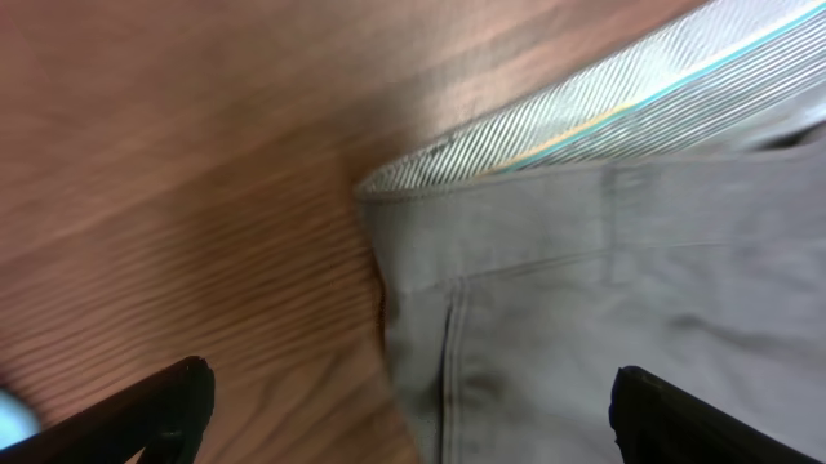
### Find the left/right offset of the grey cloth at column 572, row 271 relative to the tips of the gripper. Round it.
3 inches to the right, more or less.

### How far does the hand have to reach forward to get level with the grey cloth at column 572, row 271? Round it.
3 inches forward.

